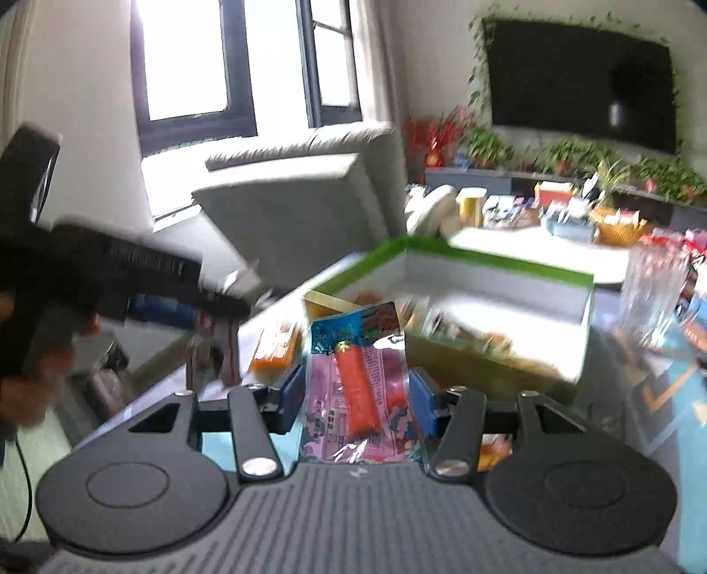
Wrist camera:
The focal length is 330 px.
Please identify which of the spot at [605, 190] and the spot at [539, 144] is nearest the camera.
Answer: the spot at [605, 190]
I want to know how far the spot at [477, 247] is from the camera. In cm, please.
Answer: roughly 86.5 centimetres
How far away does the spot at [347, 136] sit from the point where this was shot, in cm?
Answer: roughly 69.9 centimetres
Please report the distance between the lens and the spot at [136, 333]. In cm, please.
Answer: roughly 104.2 centimetres
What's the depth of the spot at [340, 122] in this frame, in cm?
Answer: roughly 214.3 centimetres
